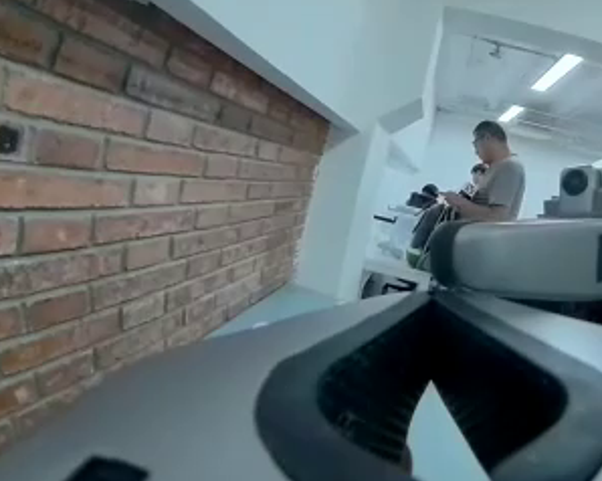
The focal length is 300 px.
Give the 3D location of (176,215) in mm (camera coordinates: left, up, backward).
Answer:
(266, 44, -693)

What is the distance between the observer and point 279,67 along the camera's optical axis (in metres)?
0.564

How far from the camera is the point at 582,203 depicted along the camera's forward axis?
0.129 meters

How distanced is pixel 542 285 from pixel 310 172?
1198 mm

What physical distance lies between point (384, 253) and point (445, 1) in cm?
157.4

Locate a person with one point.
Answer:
(491, 174)

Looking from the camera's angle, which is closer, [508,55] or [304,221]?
[304,221]

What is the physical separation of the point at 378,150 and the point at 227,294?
0.888m

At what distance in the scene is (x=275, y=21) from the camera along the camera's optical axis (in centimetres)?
48.6

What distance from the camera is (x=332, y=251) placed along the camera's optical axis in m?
1.361

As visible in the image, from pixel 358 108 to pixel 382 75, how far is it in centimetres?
22.1

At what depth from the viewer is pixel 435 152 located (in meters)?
4.844

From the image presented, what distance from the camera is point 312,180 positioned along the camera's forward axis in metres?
1.310

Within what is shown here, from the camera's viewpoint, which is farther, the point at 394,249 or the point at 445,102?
the point at 445,102

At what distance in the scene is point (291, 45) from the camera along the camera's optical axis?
22.11 inches

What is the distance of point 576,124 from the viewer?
133.10 inches

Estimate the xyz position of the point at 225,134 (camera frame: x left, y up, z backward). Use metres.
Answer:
(0.189, 0.238, -0.729)

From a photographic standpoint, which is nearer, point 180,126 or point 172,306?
point 180,126
